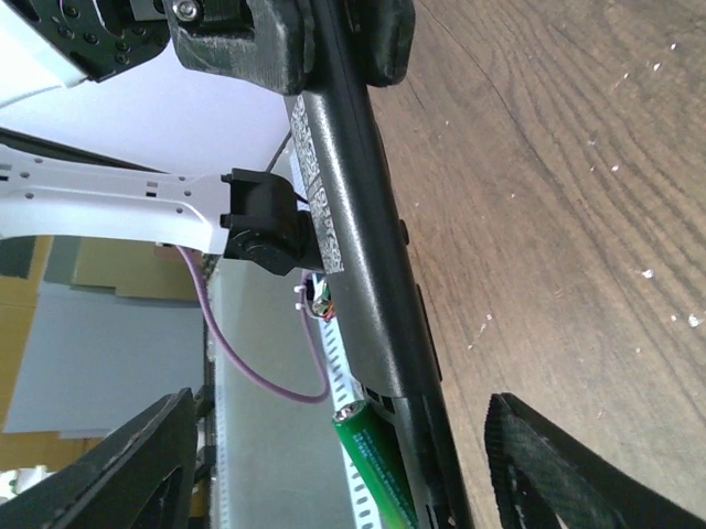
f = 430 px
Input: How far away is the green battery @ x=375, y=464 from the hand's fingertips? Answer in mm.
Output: 14 mm
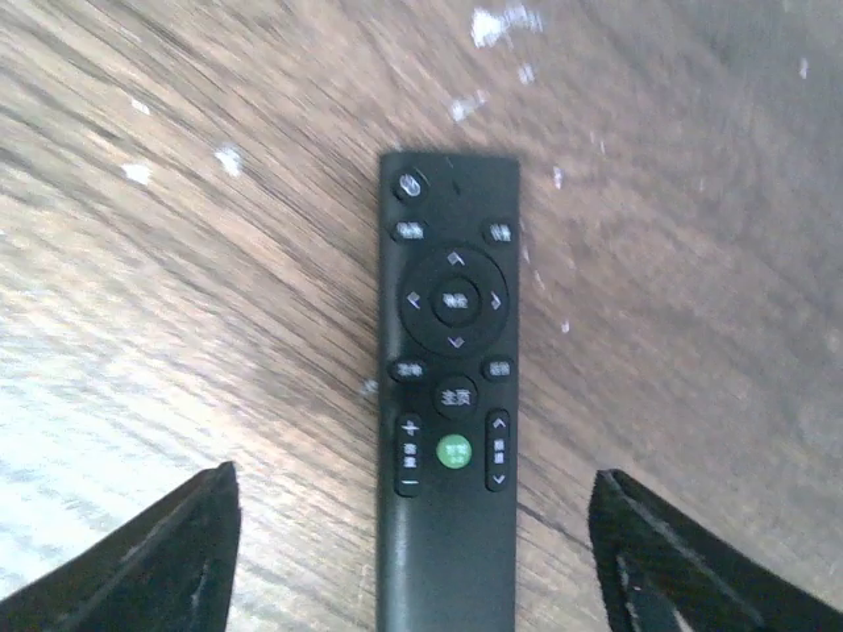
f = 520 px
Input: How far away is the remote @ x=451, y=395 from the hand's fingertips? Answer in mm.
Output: 42 mm
